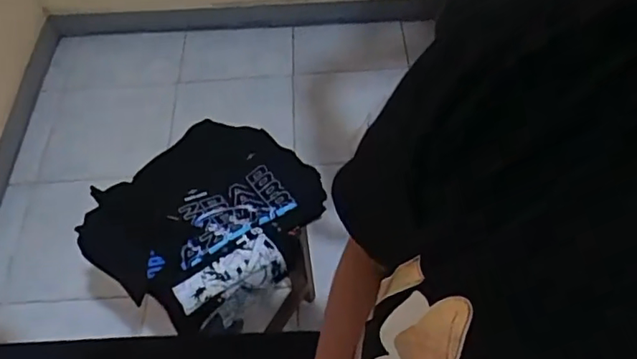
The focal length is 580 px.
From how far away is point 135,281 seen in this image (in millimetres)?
963

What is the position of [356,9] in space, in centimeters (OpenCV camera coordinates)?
(11.4, -51.3, 174.3)

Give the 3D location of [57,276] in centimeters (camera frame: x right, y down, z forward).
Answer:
(-68.6, 25.4, 151.5)

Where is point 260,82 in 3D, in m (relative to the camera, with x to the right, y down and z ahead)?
(-0.183, -0.308, 1.825)

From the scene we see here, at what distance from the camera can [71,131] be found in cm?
169.6

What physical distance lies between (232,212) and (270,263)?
10.6cm

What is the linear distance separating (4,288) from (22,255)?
0.10 m

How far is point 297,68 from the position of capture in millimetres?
1734

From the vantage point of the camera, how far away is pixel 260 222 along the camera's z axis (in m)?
0.94

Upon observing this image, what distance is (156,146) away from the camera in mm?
1787

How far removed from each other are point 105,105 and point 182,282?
99.3 cm

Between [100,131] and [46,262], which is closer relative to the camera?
[46,262]

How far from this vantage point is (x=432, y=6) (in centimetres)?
171.5

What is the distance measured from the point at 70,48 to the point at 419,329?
1.83 metres

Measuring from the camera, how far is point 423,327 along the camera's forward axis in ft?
0.84

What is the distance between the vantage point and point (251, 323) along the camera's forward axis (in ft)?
4.28

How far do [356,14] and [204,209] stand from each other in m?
1.01

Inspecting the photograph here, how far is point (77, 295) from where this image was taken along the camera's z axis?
4.874 feet

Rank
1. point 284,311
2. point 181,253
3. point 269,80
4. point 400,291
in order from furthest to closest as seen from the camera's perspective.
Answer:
1. point 269,80
2. point 284,311
3. point 181,253
4. point 400,291

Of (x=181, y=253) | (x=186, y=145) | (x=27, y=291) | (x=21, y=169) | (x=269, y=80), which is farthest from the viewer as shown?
(x=269, y=80)

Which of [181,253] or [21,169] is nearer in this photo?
[181,253]

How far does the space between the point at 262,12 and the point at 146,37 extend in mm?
410

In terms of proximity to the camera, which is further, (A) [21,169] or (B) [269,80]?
(B) [269,80]
